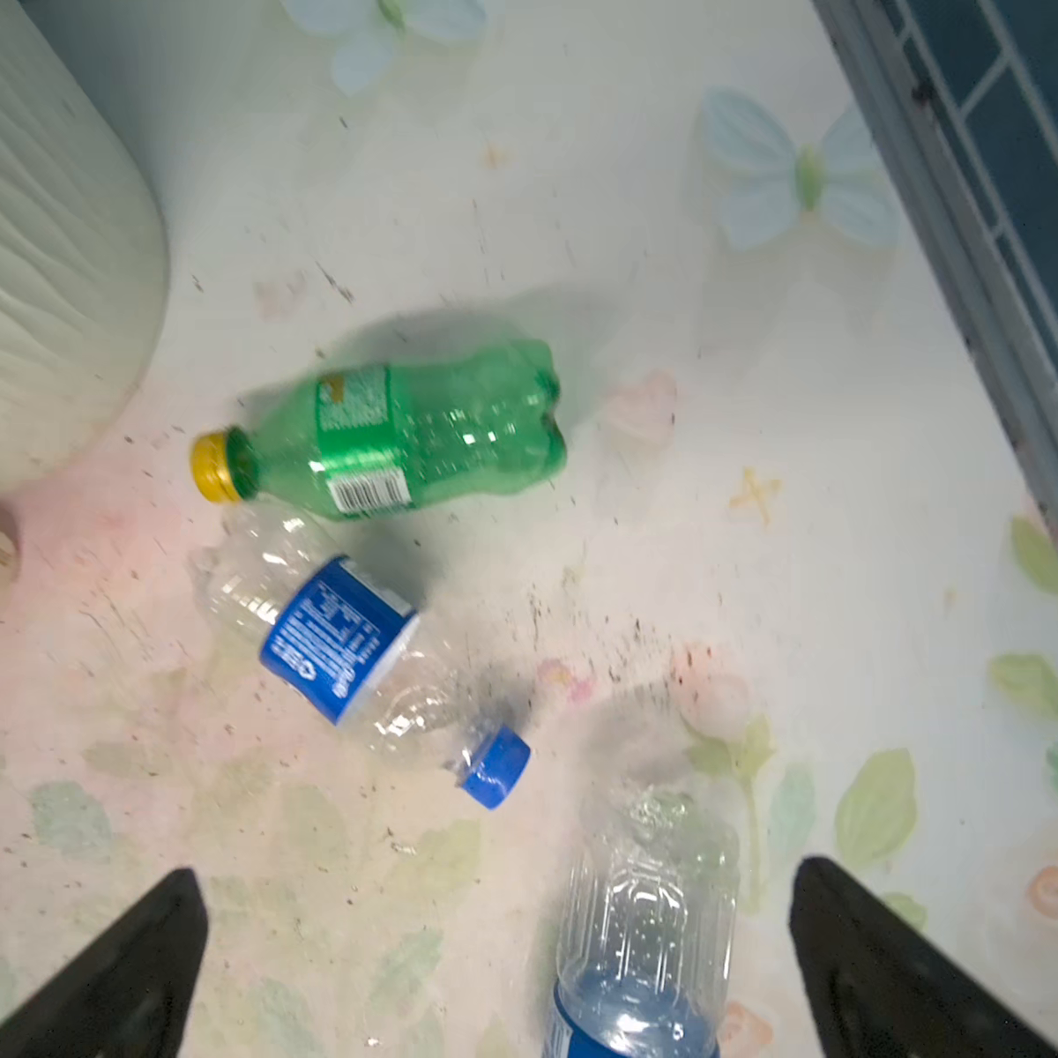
I need the width of the blue label at (345, 626). Give it in m.
0.045
The green bottle at (380, 438) — how long is it, in m?
0.158
Report the point-to-point distance between the green bottle at (380, 438) and the blue label at (345, 626). Give it in m.
0.072
